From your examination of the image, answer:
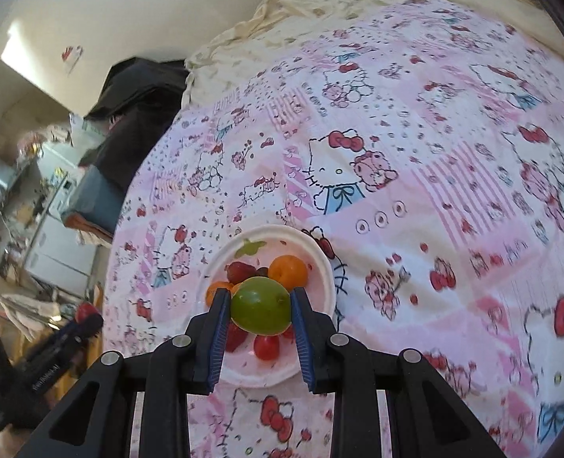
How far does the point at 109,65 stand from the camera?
96.7 cm

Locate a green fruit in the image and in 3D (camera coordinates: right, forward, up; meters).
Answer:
(261, 306), at (-0.010, 0.114, -0.038)

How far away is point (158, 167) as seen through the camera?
55.4 centimetres

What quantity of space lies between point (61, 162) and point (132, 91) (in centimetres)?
220.4

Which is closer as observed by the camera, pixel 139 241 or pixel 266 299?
pixel 266 299

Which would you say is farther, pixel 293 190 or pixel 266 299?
pixel 293 190

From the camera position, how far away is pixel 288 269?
10.13 inches

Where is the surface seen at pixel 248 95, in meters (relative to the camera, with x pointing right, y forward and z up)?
(-0.083, 0.586, 0.361)

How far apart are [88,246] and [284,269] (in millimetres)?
2780

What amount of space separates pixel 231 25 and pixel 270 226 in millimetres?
1427

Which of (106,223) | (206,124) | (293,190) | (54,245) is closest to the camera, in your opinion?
(293,190)

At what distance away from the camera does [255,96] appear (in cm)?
55.1

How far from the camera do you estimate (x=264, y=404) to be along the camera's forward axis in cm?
21.7

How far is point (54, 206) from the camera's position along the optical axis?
69.58 inches

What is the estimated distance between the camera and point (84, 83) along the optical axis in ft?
3.19

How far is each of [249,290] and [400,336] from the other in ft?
0.50

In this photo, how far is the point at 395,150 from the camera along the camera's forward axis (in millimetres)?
261

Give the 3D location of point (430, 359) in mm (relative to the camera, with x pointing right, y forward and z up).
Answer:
(123, 149, -103)
